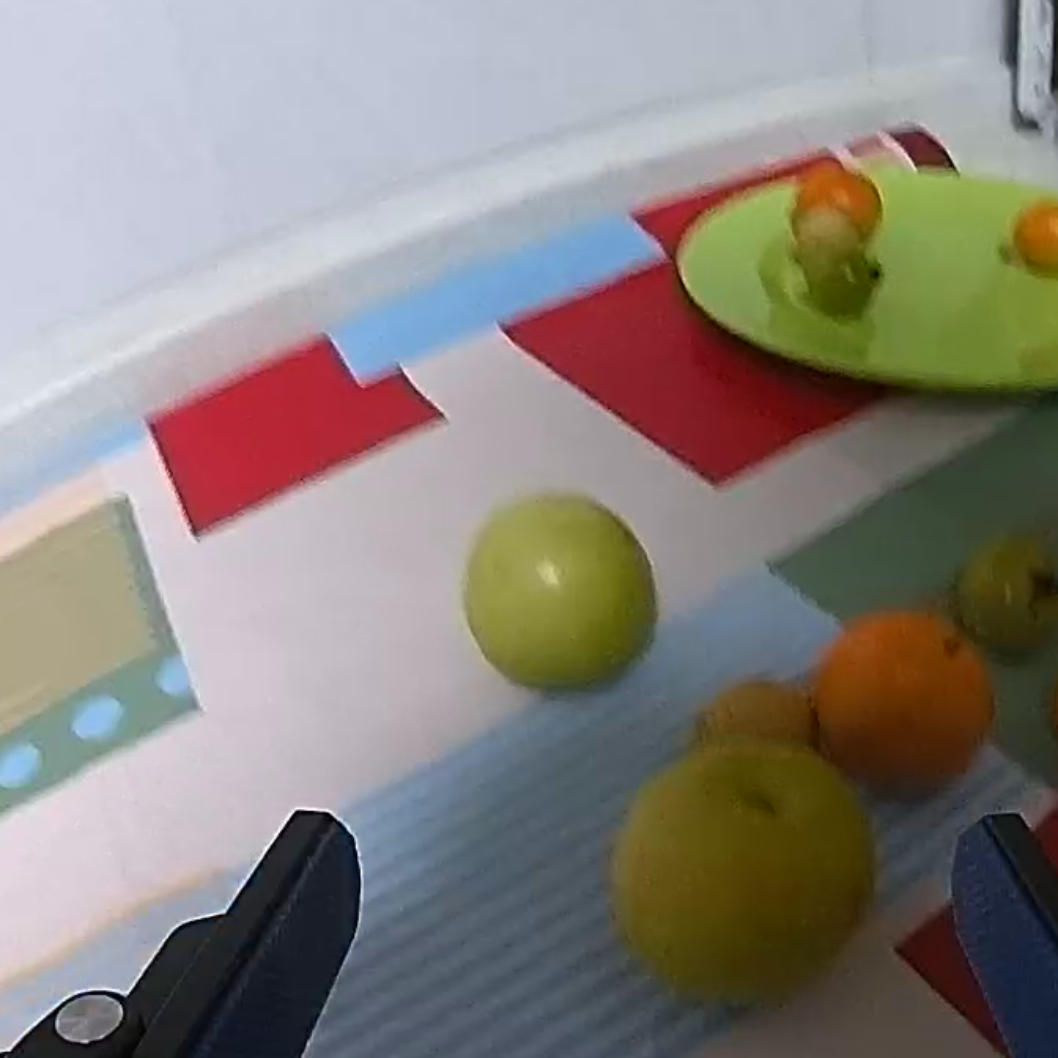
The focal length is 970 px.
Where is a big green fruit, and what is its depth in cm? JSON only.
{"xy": [748, 849], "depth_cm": 15.7}
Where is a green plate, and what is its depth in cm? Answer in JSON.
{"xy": [959, 315], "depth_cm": 37.3}
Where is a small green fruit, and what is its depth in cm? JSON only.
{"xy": [1011, 592], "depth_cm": 22.7}
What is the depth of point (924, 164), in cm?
48.8
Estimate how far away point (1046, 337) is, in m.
0.355
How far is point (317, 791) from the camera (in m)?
0.230
